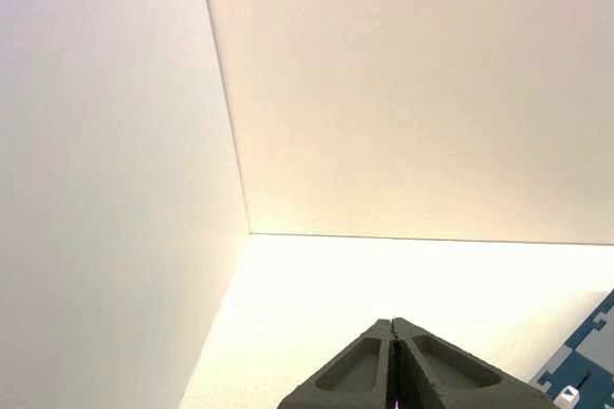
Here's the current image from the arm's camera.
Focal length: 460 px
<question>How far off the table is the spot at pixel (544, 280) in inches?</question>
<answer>0.0</answer>
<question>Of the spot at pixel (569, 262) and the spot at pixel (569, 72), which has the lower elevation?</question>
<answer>spot at pixel (569, 262)</answer>
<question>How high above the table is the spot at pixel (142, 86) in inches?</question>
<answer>11.0</answer>
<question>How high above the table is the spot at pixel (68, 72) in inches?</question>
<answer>12.5</answer>
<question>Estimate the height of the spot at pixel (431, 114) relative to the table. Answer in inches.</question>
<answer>7.3</answer>
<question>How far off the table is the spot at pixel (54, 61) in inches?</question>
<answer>12.9</answer>
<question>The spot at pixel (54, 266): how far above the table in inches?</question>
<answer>8.9</answer>
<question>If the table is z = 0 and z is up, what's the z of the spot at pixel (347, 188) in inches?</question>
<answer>3.1</answer>
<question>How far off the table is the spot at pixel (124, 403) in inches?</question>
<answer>3.4</answer>
